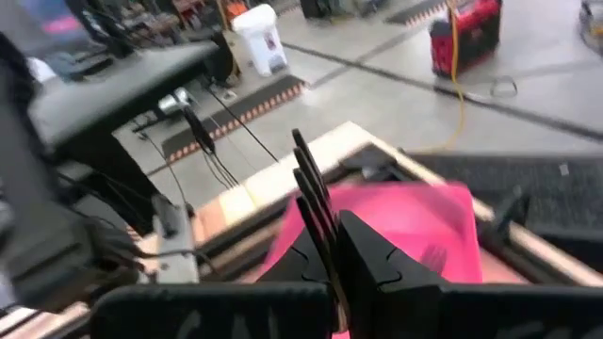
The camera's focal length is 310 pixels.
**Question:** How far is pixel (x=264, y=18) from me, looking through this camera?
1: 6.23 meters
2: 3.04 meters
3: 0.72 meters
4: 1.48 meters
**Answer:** 2: 3.04 meters

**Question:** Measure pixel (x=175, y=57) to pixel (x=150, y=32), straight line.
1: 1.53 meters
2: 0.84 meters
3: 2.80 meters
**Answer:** 3: 2.80 meters

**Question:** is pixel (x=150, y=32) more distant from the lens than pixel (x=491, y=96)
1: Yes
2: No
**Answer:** 1: Yes

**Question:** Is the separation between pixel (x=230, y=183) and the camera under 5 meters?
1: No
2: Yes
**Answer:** 2: Yes

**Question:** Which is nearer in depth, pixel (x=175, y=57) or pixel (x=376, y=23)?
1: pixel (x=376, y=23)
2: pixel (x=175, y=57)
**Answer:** 2: pixel (x=175, y=57)

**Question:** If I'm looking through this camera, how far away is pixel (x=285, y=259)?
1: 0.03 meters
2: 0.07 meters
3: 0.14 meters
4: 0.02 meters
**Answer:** 2: 0.07 meters

